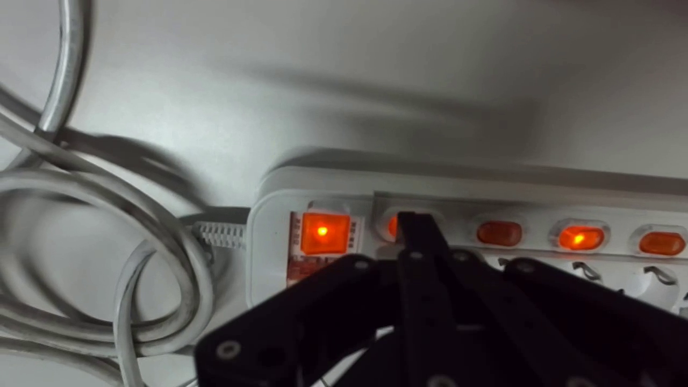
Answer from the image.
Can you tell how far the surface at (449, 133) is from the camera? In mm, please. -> Roughly 205 mm from the viewpoint.
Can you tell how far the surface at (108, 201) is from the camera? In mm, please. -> That's 167 mm.
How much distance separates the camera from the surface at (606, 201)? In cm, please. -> It's about 19.4 cm away.
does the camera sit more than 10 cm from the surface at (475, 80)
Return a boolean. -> true
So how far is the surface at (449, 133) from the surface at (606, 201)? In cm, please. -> About 8.3 cm, straight-line.
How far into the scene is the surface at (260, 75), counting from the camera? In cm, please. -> 18.8 cm.
